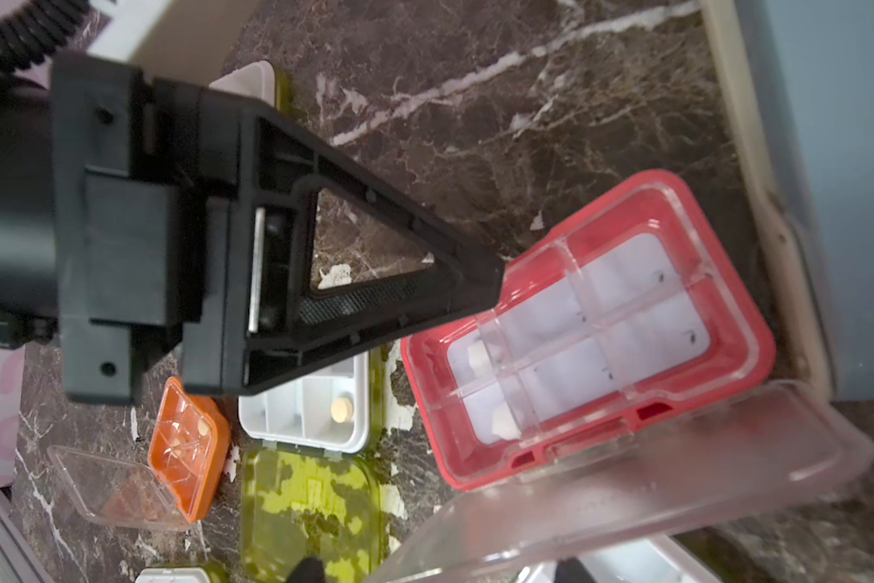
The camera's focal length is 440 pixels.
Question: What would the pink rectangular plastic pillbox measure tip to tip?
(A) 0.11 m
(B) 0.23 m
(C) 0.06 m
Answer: A

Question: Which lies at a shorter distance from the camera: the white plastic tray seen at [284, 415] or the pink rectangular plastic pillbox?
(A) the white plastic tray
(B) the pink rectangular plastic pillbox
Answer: B

